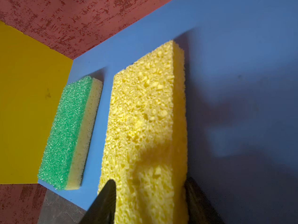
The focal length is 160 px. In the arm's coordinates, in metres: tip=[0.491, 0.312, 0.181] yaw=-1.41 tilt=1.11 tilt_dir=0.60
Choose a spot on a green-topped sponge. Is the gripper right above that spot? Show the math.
Green-topped sponge: at (69, 132)
Going straight down, the gripper lands at: (145, 188)
Offset right in the picture: about -0.111 m
Offset up in the picture: about 0.052 m
Picture right, in the arm's axes = (cos(yaw), sin(yaw)) = (cos(-1.41), sin(-1.41)) = (0.160, -0.987)
Picture up, in the arm's axes = (-sin(yaw), cos(yaw)) = (0.987, 0.160)
Move = offset right * picture right + offset up * picture up = -0.111 * (0.160, -0.987) + 0.052 * (0.987, 0.160) = (0.034, 0.118) m
Goal = tip + move = (0.491, 0.312) + (0.034, 0.118) = (0.525, 0.430) m
Distance to move = sqrt(0.034^2 + 0.118^2) = 0.123 m
Lined up (within 0.02 m)? 0.123 >= 0.02, so no
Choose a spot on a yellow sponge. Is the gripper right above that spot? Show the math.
Yellow sponge: at (145, 119)
Going straight down, the gripper lands at: (145, 188)
Offset right in the picture: about 0.004 m
Offset up in the picture: about 0.038 m
Picture right, in the arm's axes = (cos(yaw), sin(yaw)) = (cos(-1.41), sin(-1.41)) = (0.160, -0.987)
Picture up, in the arm's axes = (-sin(yaw), cos(yaw)) = (0.987, 0.160)
Move = offset right * picture right + offset up * picture up = 0.004 * (0.160, -0.987) + 0.038 * (0.987, 0.160) = (0.038, 0.002) m
Goal = tip + move = (0.491, 0.312) + (0.038, 0.002) = (0.529, 0.314) m
Distance to move = sqrt(0.038^2 + 0.002^2) = 0.038 m
Lined up (within 0.02 m)? 0.038 >= 0.02, so no
